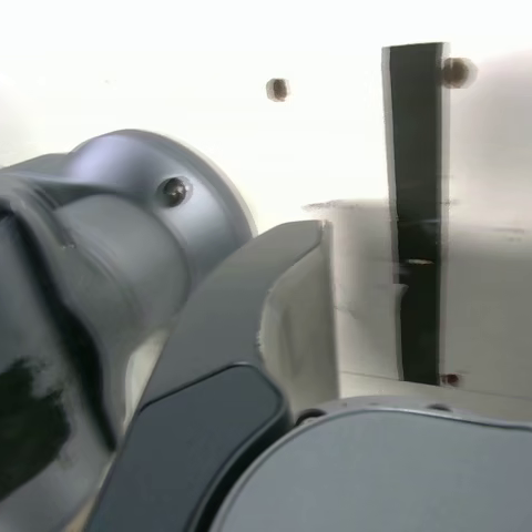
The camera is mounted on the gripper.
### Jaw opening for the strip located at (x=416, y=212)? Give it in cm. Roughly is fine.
2 centimeters.

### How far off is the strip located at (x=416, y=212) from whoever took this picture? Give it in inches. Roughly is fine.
7 inches.

